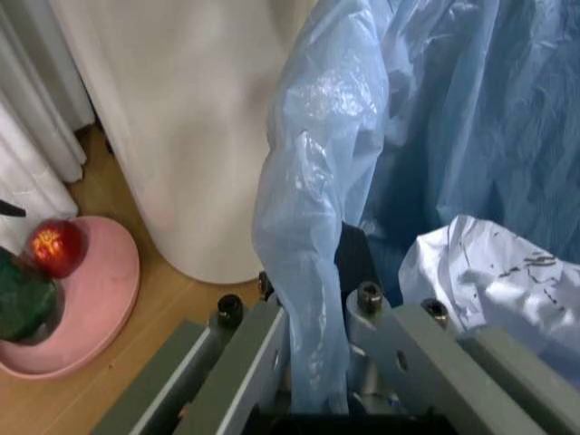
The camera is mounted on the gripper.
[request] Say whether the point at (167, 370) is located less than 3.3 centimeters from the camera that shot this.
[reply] Nope.
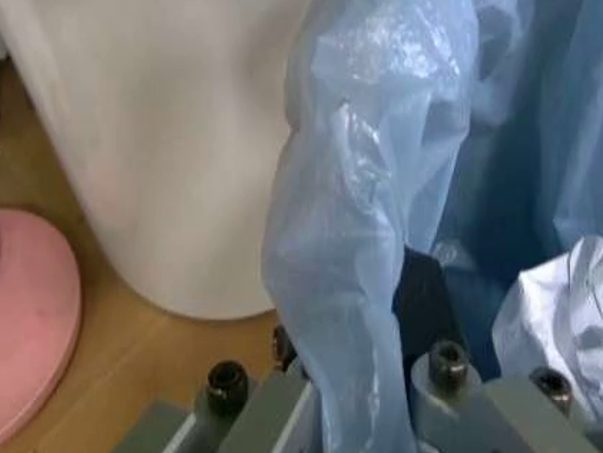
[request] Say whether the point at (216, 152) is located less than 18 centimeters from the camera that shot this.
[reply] Nope.
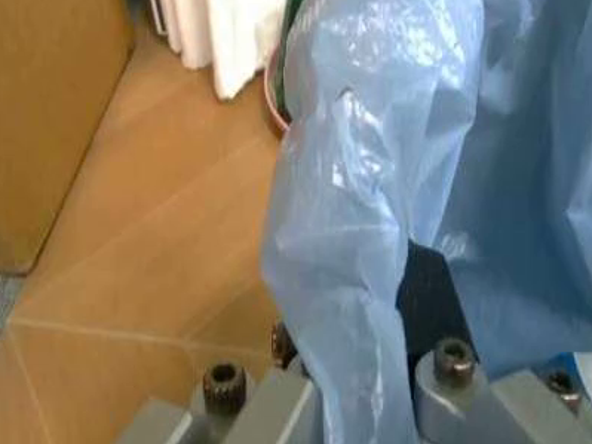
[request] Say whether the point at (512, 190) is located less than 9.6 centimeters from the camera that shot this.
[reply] Nope.
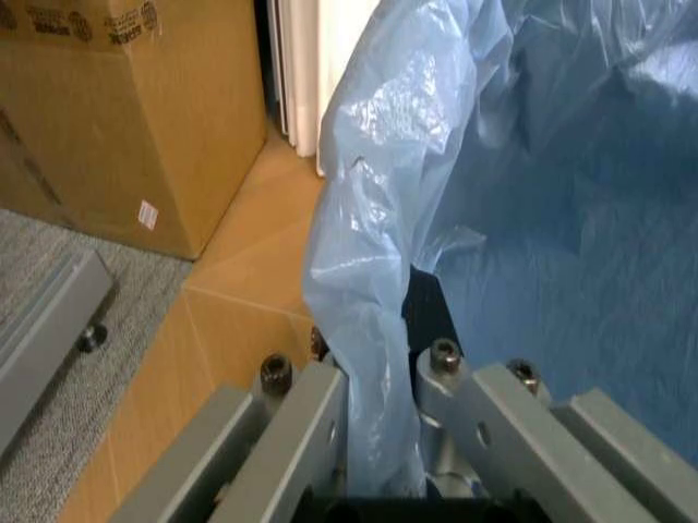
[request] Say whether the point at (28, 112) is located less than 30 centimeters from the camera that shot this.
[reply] Nope.
